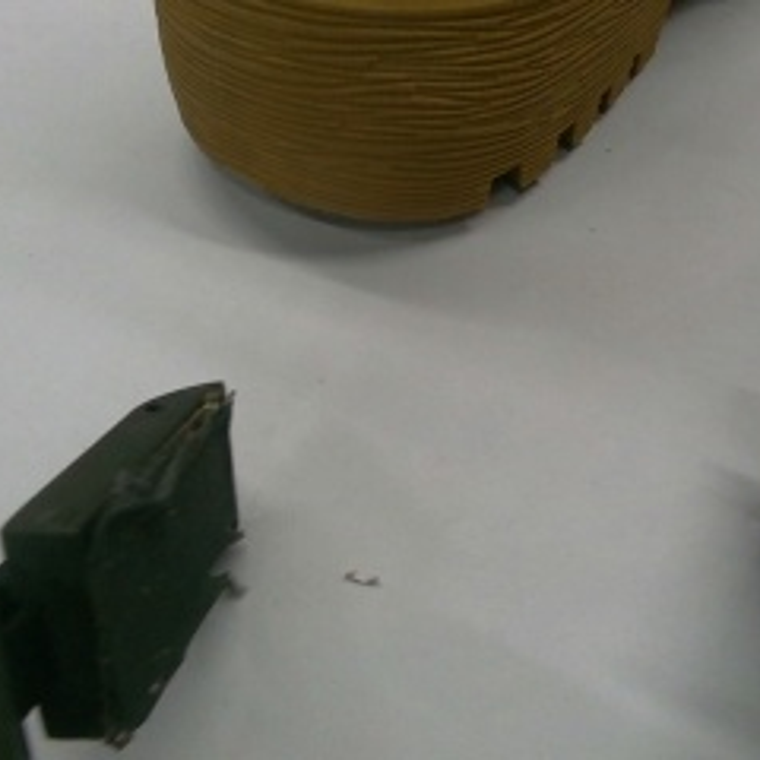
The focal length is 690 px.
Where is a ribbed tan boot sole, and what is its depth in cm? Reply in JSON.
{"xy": [410, 96], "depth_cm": 11.4}
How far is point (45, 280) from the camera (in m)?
0.133
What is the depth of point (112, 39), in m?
0.180
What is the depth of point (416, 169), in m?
0.125
